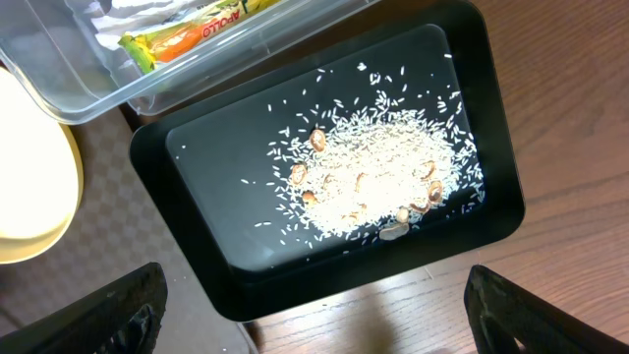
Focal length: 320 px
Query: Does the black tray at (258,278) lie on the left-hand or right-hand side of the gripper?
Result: left
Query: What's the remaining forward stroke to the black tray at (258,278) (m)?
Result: 0.172 m
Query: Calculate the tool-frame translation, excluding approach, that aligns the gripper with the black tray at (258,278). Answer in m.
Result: 0.053 m to the left, 0.152 m down
